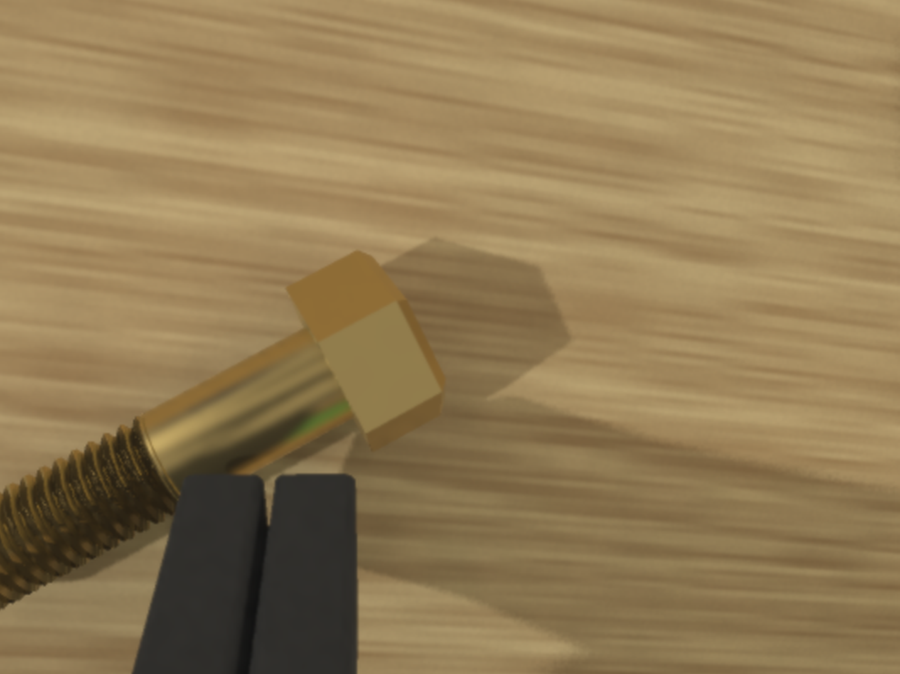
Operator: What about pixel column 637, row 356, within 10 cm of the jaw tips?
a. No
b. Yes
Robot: b
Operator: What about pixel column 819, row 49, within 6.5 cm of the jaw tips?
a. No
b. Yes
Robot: a
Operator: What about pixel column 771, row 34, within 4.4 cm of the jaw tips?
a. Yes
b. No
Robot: b
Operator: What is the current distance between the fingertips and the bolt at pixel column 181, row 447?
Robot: 0.6 in.
